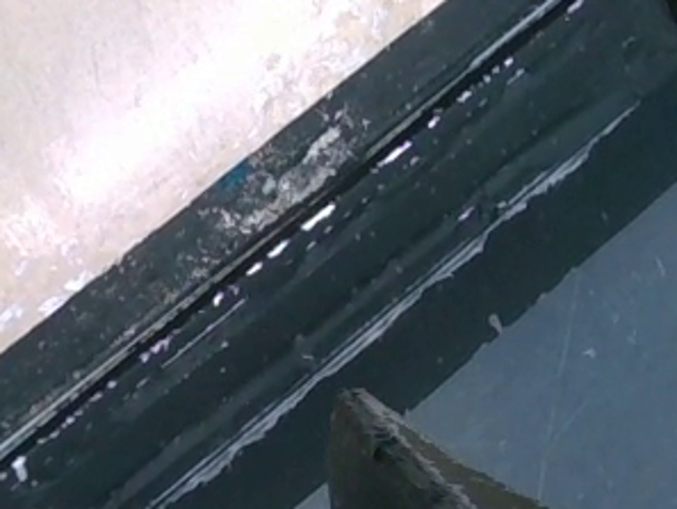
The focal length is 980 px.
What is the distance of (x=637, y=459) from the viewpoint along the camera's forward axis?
56.8cm

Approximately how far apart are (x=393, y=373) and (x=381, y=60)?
14.4 cm

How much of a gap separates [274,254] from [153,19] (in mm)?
115

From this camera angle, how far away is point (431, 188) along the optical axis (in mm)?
464

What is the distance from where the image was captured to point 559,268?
50.8cm

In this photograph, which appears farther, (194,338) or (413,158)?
(413,158)

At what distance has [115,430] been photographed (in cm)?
41.2

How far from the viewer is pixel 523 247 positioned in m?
0.49

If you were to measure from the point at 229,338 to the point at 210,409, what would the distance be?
0.03m

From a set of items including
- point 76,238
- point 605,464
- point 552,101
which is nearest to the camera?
point 76,238

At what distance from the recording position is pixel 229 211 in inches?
16.52

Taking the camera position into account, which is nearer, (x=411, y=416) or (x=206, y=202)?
(x=206, y=202)

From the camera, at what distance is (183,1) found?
0.39m

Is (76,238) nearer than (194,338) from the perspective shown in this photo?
Yes

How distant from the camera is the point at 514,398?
0.51 meters

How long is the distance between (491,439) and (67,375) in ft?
0.73

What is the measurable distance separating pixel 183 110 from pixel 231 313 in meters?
0.09

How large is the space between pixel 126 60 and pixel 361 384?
0.610 feet

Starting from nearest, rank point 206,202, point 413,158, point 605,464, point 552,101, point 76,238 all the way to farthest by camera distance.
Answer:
point 76,238
point 206,202
point 413,158
point 552,101
point 605,464

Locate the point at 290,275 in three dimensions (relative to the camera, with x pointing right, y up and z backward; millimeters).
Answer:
(-23, -9, -438)

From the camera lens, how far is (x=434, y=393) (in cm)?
48.9

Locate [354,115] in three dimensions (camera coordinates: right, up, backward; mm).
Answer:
(5, 61, -440)

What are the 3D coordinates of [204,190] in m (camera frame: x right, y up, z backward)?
(-0.057, 0.027, -0.412)
